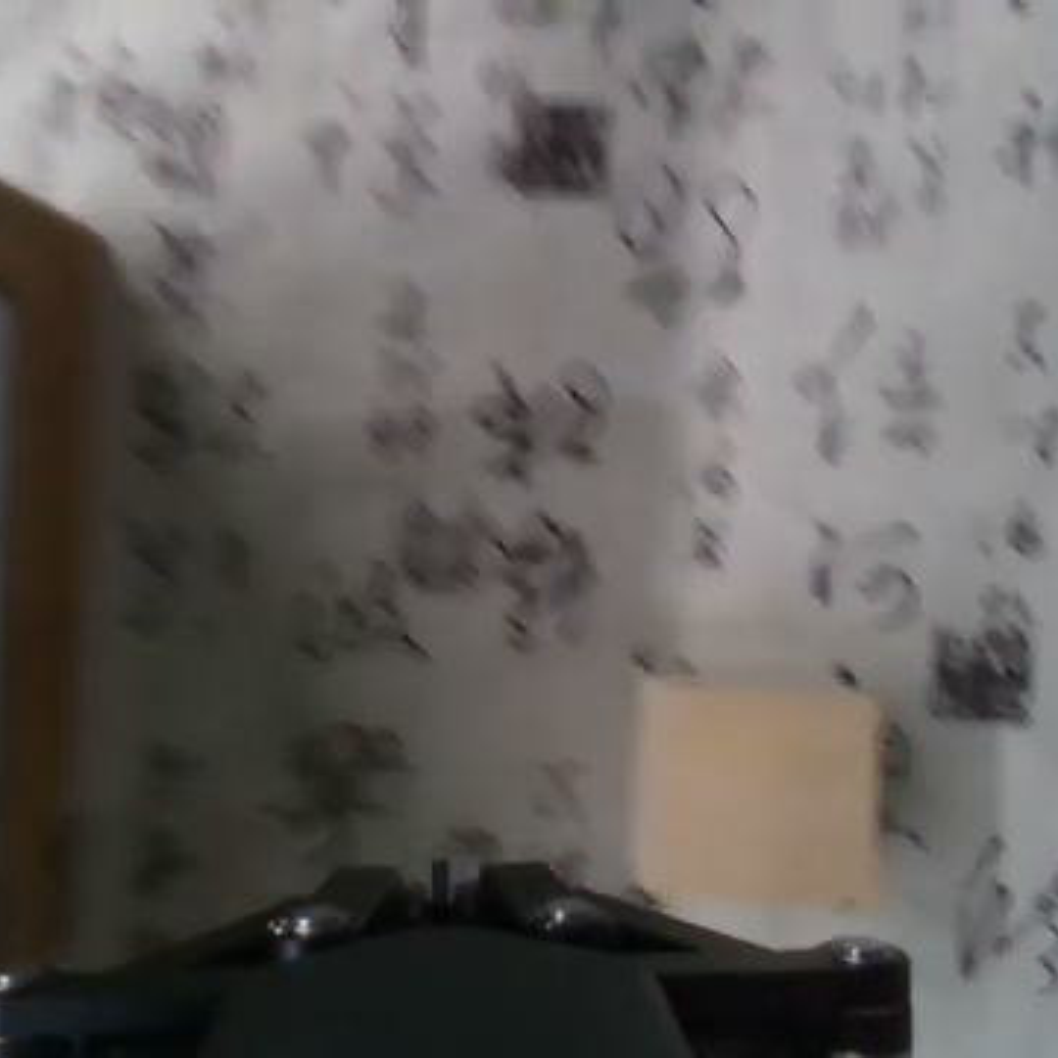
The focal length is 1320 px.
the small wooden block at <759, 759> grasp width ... 64mm
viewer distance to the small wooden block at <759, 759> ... 356mm
